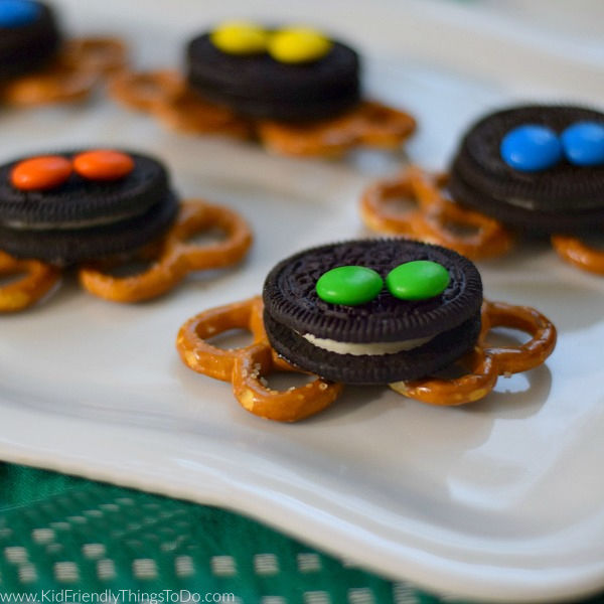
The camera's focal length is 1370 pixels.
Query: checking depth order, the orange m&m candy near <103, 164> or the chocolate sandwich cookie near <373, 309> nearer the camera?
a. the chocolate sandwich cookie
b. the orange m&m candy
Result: a.
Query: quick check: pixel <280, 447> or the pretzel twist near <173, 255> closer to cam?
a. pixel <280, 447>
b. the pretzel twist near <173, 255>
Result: a.
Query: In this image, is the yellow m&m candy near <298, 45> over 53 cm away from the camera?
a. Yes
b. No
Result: b.
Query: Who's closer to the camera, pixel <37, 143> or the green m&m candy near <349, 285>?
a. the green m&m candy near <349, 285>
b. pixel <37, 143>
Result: a.
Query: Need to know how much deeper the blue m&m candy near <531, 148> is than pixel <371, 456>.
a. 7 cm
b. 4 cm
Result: b.
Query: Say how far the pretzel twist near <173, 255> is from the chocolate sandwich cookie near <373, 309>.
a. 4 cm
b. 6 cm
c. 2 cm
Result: b.
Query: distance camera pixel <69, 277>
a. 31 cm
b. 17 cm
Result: a.
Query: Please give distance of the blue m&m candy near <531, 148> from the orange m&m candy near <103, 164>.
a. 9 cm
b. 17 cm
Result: a.
